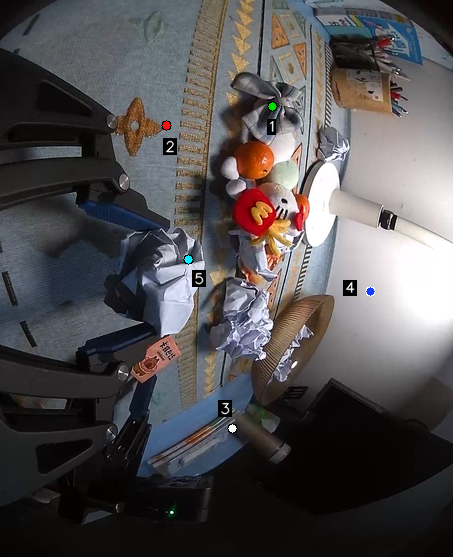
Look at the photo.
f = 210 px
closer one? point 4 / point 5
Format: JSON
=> {"result": "point 5"}
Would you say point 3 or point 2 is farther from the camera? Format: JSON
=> {"result": "point 3"}
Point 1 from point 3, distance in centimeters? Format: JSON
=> {"result_cm": 72.2}
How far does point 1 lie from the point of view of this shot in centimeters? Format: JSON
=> {"result_cm": 14.6}
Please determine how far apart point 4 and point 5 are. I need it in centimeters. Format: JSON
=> {"result_cm": 44.9}
